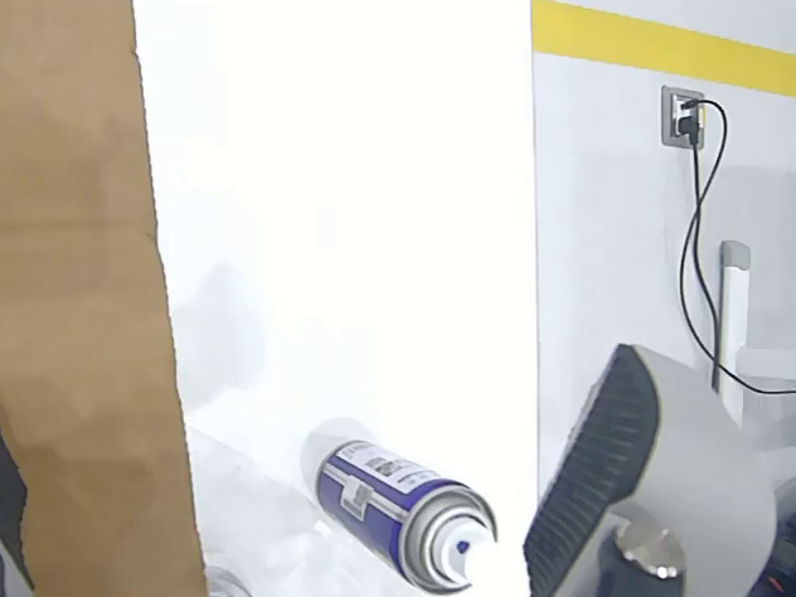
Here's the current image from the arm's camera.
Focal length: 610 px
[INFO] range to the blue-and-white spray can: 233 mm
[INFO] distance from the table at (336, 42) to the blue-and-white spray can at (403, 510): 226 mm
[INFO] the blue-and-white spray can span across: 43 mm
